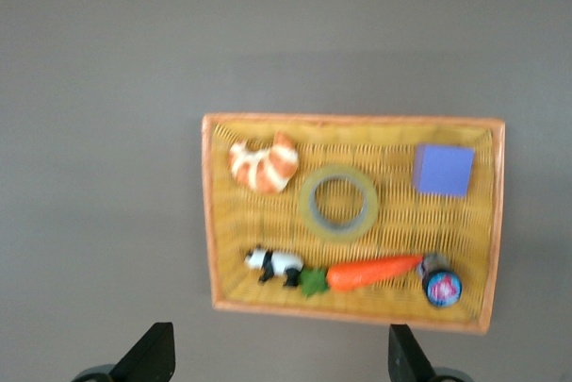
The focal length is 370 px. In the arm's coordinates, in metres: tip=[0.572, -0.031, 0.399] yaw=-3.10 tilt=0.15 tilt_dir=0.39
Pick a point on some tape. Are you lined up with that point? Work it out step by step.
Tape: at (332, 231)
Spot straight below the gripper: (336, 211)
Gap right in the image ≈ -0.004 m
Gap up in the image ≈ -0.026 m
Image right, in the arm's axes = (cos(yaw), sin(yaw)) = (cos(-3.10), sin(-3.10)) = (-0.999, -0.042)
Image up, in the arm's axes = (-sin(yaw), cos(yaw)) = (0.042, -0.999)
Move = gap right × image right + gap up × image up = -0.004 × (-0.999, -0.042) + (-0.026) × (0.042, -0.999) = (0.003, 0.026) m
New position = tip + move = (0.572, -0.031) + (0.003, 0.026) = (0.575, -0.005) m
Length of the move = √(0.003² + 0.026²) = 0.026 m
Lined up (within 0.02 m)? 0.026 ≥ 0.02, so no
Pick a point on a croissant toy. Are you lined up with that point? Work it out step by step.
Croissant toy: at (265, 171)
Spot straight below the gripper: (336, 211)
Gap right in the image ≈ -0.095 m
Gap up in the image ≈ 0.064 m
Image right, in the arm's axes = (cos(yaw), sin(yaw)) = (cos(-3.10), sin(-3.10)) = (-0.999, -0.042)
Image up, in the arm's axes = (-sin(yaw), cos(yaw)) = (0.042, -0.999)
Move = gap right × image right + gap up × image up = -0.095 × (-0.999, -0.042) + 0.064 × (0.042, -0.999) = (0.098, -0.060) m
New position = tip + move = (0.572, -0.031) + (0.098, -0.060) = (0.670, -0.091) m
Length of the move = √(0.098² + (-0.060)²) = 0.115 m
Lined up (within 0.02 m)? 0.115 ≥ 0.02, so no
